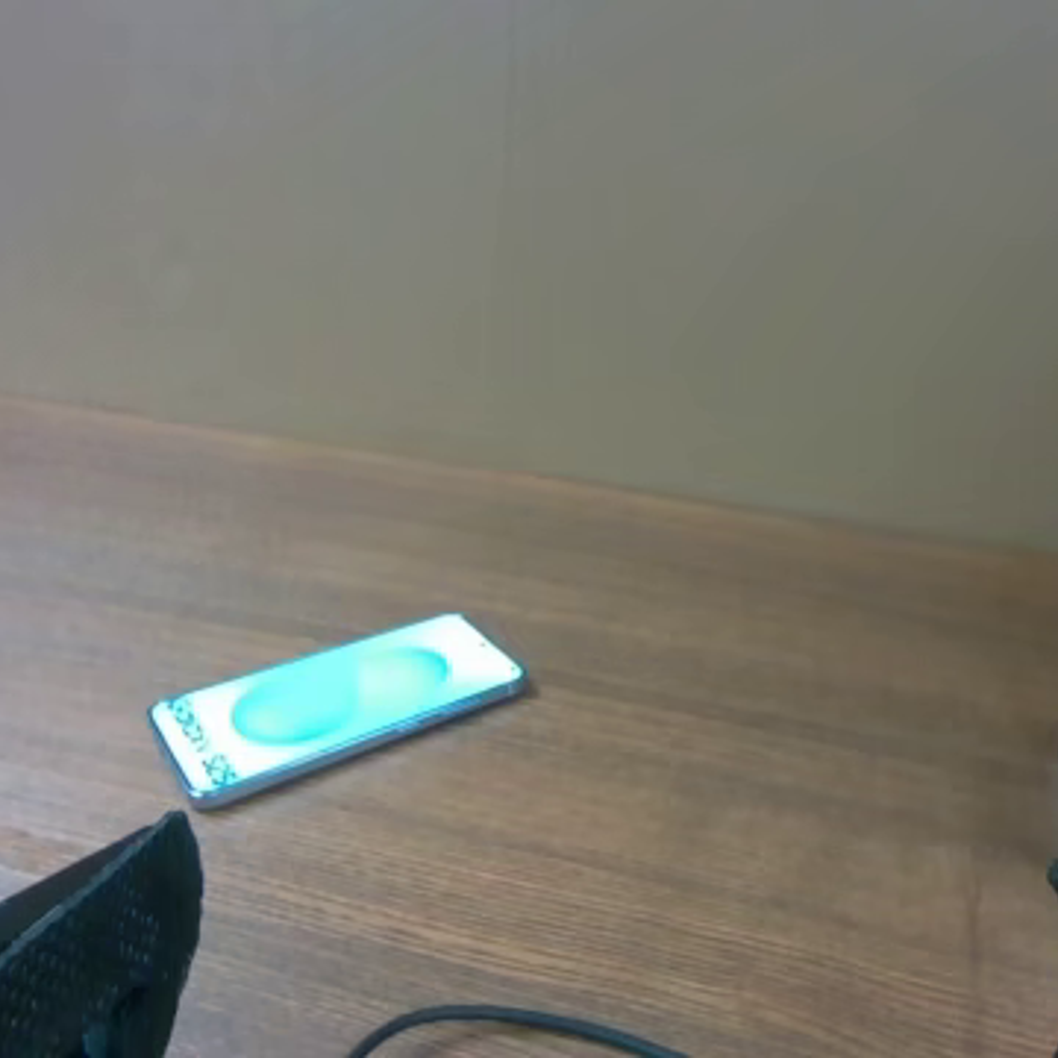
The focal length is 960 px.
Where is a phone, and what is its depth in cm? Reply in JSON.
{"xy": [280, 721], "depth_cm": 38.6}
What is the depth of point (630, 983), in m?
0.30
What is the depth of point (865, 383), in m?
0.61
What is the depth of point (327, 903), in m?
0.31
